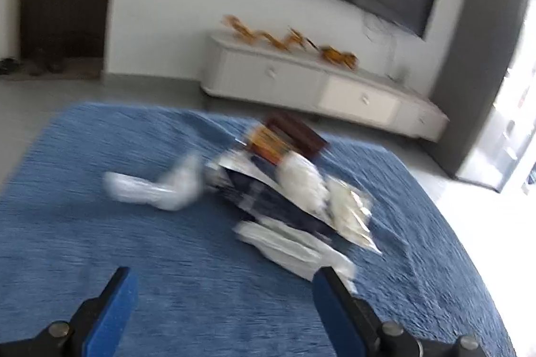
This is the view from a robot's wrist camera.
Prompt: distance from the dark blue wrapper @ (263, 196) to the blue rug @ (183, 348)?
Response: Approximately 0.158 metres

Prompt: distance from the flat white wrapper @ (292, 248) to the white wad @ (304, 179)?
Response: Approximately 0.071 metres

Prompt: how far away is the dark blue wrapper @ (263, 196) from the camera in this shot
Response: Approximately 0.281 metres

Prompt: What gripper opening do I need for the white wad?
Response: Approximately 0.064 metres

Prompt: What depth does the camera see the white wad at?
Response: Approximately 0.282 metres

